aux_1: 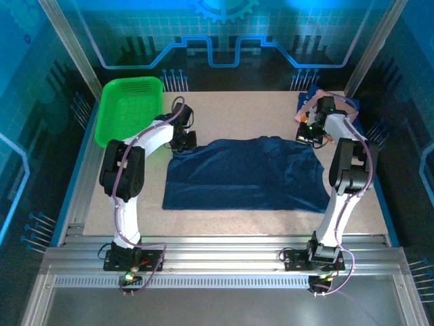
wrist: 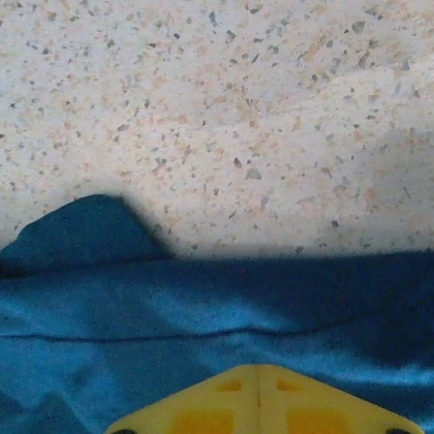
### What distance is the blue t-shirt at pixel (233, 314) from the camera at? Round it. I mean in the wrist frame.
13 centimetres.

